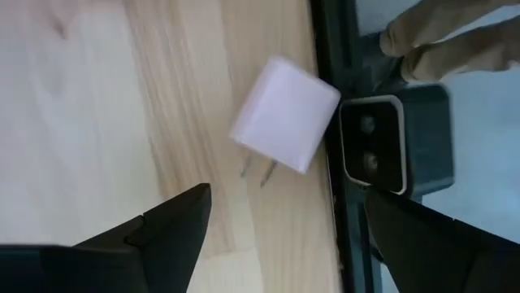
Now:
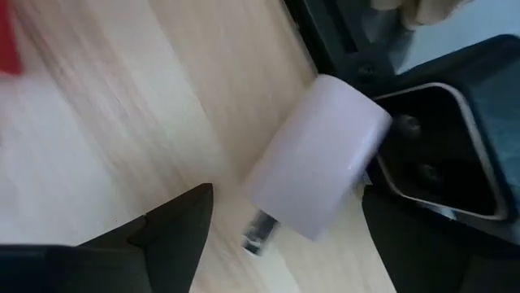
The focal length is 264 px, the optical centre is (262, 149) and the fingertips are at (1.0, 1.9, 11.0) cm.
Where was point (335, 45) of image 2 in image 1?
[338, 59]
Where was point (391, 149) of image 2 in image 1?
[351, 137]
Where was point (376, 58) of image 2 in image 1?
[363, 78]
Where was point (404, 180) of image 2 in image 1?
[354, 167]
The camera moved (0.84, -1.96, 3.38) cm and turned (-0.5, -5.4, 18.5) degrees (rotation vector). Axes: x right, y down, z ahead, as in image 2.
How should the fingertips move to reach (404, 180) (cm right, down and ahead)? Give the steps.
Match in image 1: (354, 167)
Lens distortion: small
Corrected for the turn = (354, 167) rotated by (0.5, 5.4, -18.5) degrees = (383, 130)
Parallax in y = 130 - 180 = -50 px
Pixels from centre = 130 - 149 = -19 px
Depth = (focal length * move down - pixels from centre * move ahead) / parallax = (264 * (-1.96) - (-19) * 3.38) / (-50) = (-517.44 - (-64.22)) / (-50) = -453.22 / (-50) = 9.1 cm
Right of the camera = (x - centre x) * depth / focal length = (404 - 262) * 9.1 / 264 = 4.9 cm
Down from the camera = (y - centre y) * depth / focal length = (180 - 149) * 9.1 / 264 = 1.1 cm
From the fingertips = (right, down, depth) - fingertips = (4.9, 1.1, 9.1) - (1.0, 1.9, 11.0) = (3.9, -0.8, -1.9) cm
Between the fingers? maybe
